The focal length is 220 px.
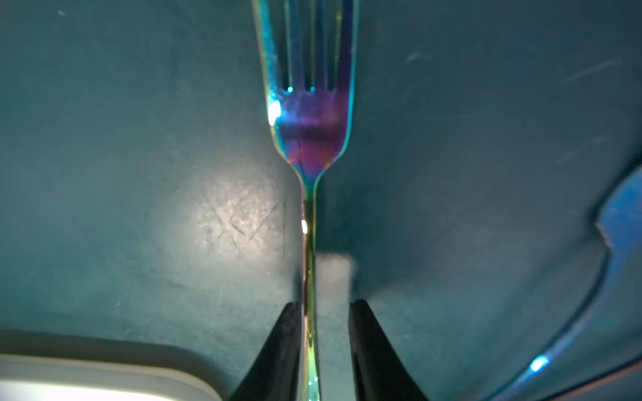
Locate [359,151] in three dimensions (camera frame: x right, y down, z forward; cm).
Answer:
(1.3, -1.3, 7.1)

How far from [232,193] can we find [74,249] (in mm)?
71

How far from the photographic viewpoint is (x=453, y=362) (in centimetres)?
11.3

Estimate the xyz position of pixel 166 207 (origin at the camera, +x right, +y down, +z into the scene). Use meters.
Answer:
(-0.055, 0.004, 0.080)

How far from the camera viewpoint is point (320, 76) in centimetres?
6.2

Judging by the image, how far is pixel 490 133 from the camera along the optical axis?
68mm

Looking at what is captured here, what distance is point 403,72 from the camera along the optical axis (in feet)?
0.203

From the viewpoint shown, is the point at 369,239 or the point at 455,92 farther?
the point at 369,239

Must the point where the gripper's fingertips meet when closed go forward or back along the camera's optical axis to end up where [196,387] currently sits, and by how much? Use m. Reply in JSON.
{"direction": "forward", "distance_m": 0.021}

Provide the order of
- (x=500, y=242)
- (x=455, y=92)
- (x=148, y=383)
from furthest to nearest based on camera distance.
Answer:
1. (x=148, y=383)
2. (x=500, y=242)
3. (x=455, y=92)

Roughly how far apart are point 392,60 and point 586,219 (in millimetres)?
88

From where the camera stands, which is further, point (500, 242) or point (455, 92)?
point (500, 242)

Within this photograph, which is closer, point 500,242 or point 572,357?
point 500,242

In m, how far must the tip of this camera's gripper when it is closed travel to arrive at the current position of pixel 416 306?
0.038

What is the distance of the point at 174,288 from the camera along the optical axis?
96mm

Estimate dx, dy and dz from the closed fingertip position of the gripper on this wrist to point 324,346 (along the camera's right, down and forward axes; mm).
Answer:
(-3, 18, 16)

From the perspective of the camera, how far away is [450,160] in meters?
0.072

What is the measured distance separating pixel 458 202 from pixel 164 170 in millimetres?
100

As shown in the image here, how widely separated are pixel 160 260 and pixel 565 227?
15.4cm

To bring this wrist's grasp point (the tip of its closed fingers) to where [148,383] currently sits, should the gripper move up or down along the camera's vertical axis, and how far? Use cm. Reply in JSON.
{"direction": "down", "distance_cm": 3.4}

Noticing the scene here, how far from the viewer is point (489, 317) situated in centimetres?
10.0

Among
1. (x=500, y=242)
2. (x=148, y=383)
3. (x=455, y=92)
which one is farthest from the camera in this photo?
(x=148, y=383)

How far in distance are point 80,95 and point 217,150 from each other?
0.041 metres

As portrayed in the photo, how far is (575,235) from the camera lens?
0.269 ft

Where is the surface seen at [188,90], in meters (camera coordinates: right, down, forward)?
(-0.038, -0.028, 0.065)

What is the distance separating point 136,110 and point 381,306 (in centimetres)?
11.2

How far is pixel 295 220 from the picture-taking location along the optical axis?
8.1 cm
